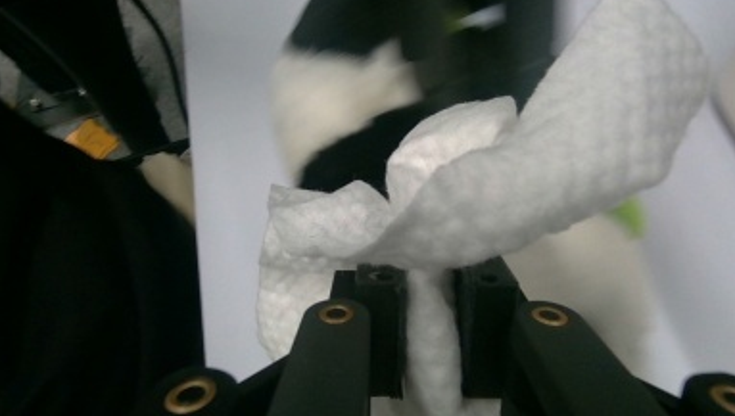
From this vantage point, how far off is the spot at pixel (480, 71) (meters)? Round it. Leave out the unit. 0.13
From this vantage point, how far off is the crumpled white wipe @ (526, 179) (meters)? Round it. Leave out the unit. 0.07
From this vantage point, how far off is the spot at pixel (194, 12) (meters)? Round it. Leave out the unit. 0.36
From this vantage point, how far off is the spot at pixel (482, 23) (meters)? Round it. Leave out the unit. 0.12
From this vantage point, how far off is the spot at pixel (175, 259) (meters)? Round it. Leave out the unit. 0.35
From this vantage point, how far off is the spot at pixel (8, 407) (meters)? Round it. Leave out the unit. 0.25
